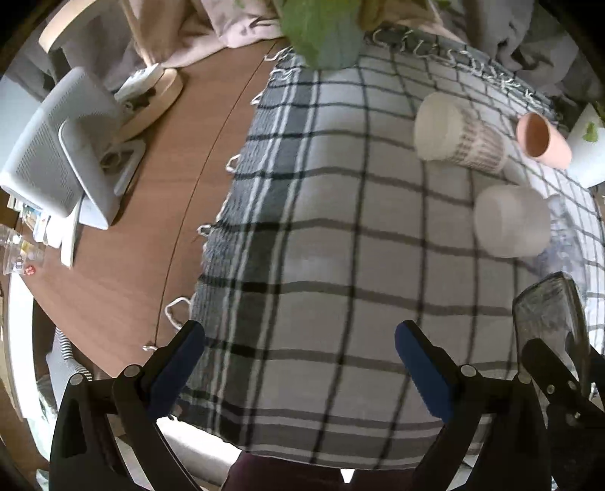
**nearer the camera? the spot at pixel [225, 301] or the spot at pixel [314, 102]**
The spot at pixel [225, 301].

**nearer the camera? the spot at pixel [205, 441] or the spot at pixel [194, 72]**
The spot at pixel [205, 441].

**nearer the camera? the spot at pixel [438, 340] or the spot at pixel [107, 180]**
The spot at pixel [438, 340].

